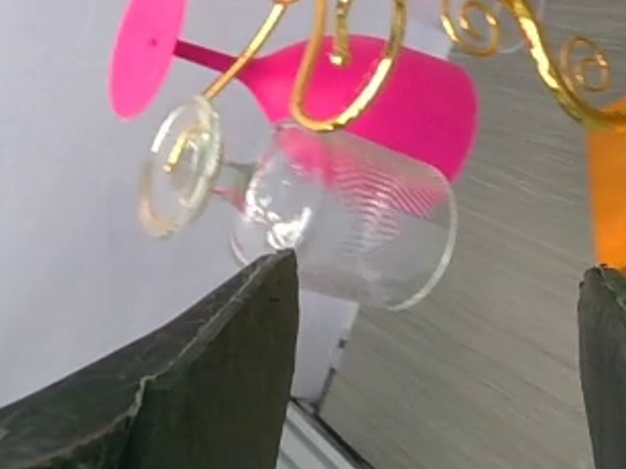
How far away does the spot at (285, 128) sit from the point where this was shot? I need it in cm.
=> 37.1 centimeters
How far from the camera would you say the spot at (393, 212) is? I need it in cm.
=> 35.5 centimeters
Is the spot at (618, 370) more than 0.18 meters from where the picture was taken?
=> no
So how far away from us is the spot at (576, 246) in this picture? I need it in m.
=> 0.615 meters
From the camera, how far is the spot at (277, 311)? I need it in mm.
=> 138 millimeters
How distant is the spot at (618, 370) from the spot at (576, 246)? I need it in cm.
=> 52.9 centimeters
